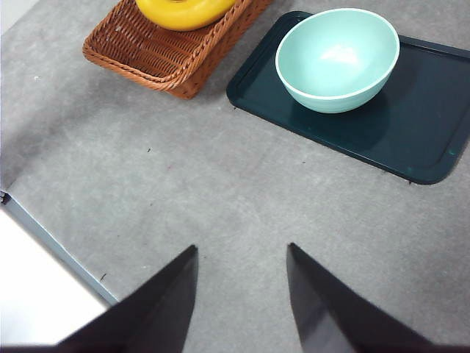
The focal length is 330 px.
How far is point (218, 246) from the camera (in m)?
0.339
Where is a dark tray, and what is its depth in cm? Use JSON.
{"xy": [410, 132], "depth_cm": 33.4}
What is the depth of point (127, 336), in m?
0.069
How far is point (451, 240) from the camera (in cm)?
28.5
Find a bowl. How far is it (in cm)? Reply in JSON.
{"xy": [336, 58], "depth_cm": 38.6}
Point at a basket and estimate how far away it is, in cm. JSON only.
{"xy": [172, 62], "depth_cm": 47.0}
